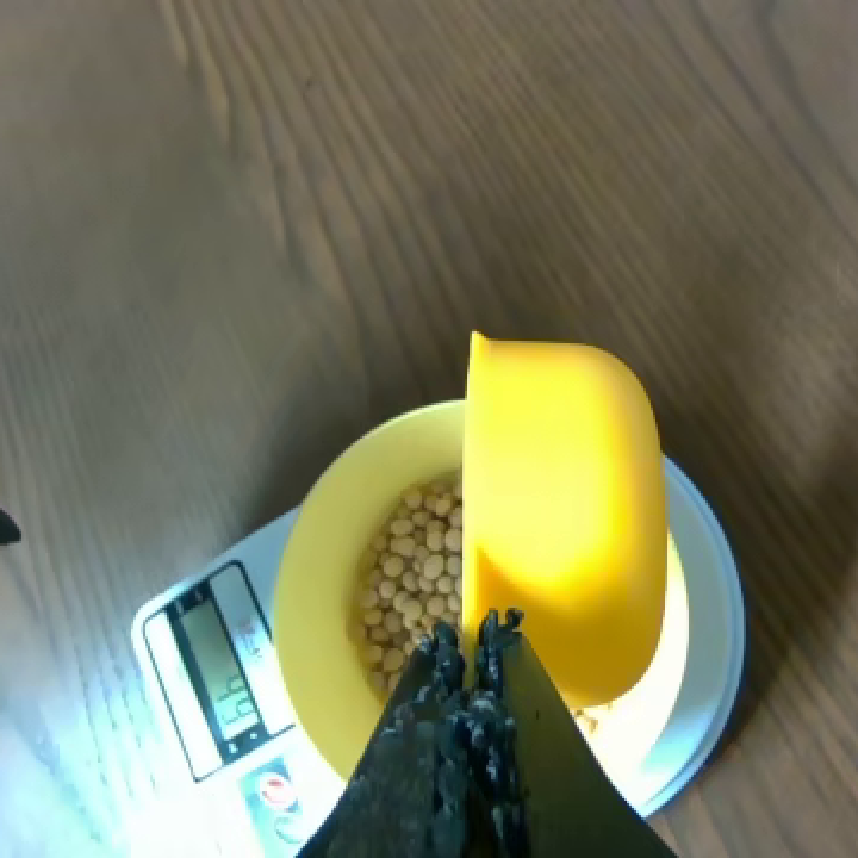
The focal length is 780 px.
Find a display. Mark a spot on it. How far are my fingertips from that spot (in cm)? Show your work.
Where the fingertips would meet: pixel (446, 708), depth ≈ 9.5 cm
Display: pixel (225, 689), depth ≈ 29.9 cm
Ahead = object depth - fingertip depth = 29.9 - 9.5 = 20.4 cm
Right of the fingertips ≈ -8.6 cm
Down from the fingertips ≈ 6.8 cm
Straight-line distance = √(ahead² + right² + down²) = √(20.4² + (-8.6)² + 6.8²) = 23.2 cm
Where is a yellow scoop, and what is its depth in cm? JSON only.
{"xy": [563, 546], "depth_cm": 10.9}
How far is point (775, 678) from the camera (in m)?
0.265
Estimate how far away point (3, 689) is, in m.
0.346
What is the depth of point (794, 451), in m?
0.283
